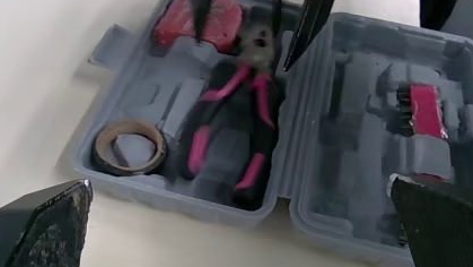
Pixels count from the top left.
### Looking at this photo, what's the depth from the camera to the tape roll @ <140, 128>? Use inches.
Roughly 10.7 in from the viewpoint.

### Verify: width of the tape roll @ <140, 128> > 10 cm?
no

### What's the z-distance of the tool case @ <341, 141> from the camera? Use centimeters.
27.2 cm from the camera.

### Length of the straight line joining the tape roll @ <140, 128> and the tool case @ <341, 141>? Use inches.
Best guess: 4.8 in.

